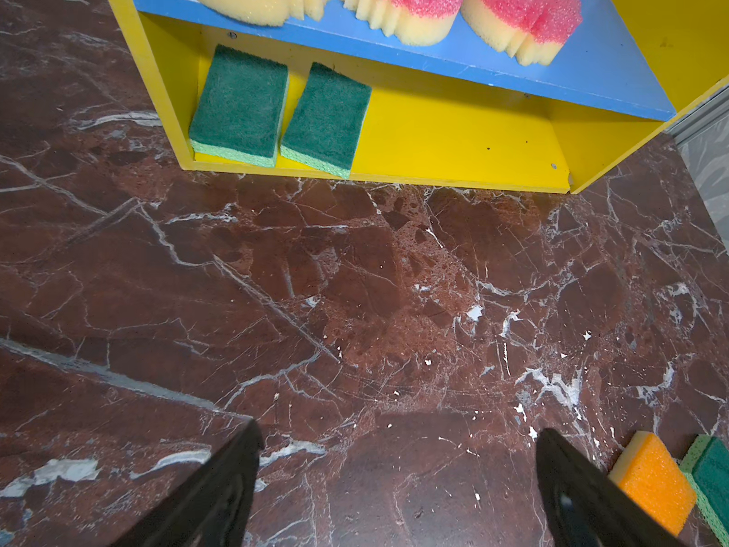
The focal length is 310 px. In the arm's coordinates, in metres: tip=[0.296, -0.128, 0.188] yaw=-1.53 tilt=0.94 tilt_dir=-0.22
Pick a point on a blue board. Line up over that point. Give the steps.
Blue board: pixel (597, 74)
Where the gripper would land: (319, 434)
Gap right in the picture ≈ 0.227 m
Gap up in the picture ≈ 0.305 m
Picture right, in the arm's axes = (cos(yaw), sin(yaw)) = (cos(-1.53), sin(-1.53)) = (0.041, -0.999)
Picture up, in the arm's axes = (-sin(yaw), cos(yaw)) = (0.999, 0.041)
Move = gap right * picture right + gap up * picture up = 0.227 * (0.041, -0.999) + 0.305 * (0.999, 0.041) = (0.314, -0.214) m
Target = tip + move = (0.296, -0.128) + (0.314, -0.214) = (0.610, -0.342) m
Distance to move = sqrt(0.314^2 + (-0.214)^2) = 0.380 m
Already lined up (within 0.02 m)? 0.380 >= 0.02, so no
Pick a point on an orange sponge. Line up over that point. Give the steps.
Orange sponge: pixel (646, 473)
Where the gripper would land: (319, 434)
Gap right in the picture ≈ 0.327 m
Gap up in the picture ≈ -0.038 m
Picture right, in the arm's axes = (cos(yaw), sin(yaw)) = (cos(-1.53), sin(-1.53)) = (0.041, -0.999)
Picture up, in the arm's axes = (-sin(yaw), cos(yaw)) = (0.999, 0.041)
Move = gap right * picture right + gap up * picture up = 0.327 * (0.041, -0.999) + (-0.038) * (0.999, 0.041) = (-0.025, -0.328) m
Target = tip + move = (0.296, -0.128) + (-0.025, -0.328) = (0.271, -0.456) m
Distance to move = sqrt((-0.025)^2 + (-0.328)^2) = 0.329 m
Already lined up (within 0.02 m)? 0.329 >= 0.02, so no
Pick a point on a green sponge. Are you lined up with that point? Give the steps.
Green sponge: pixel (239, 115)
Where the gripper would land: (319, 434)
Gap right in the picture ≈ -0.105 m
Gap up in the picture ≈ 0.256 m
Picture right, in the arm's axes = (cos(yaw), sin(yaw)) = (cos(-1.53), sin(-1.53)) = (0.041, -0.999)
Picture up, in the arm's axes = (-sin(yaw), cos(yaw)) = (0.999, 0.041)
Move = gap right * picture right + gap up * picture up = -0.105 * (0.041, -0.999) + 0.256 * (0.999, 0.041) = (0.251, 0.115) m
Target = tip + move = (0.296, -0.128) + (0.251, 0.115) = (0.547, -0.013) m
Distance to move = sqrt(0.251^2 + 0.115^2) = 0.276 m
Lined up (within 0.02 m)? 0.276 >= 0.02, so no
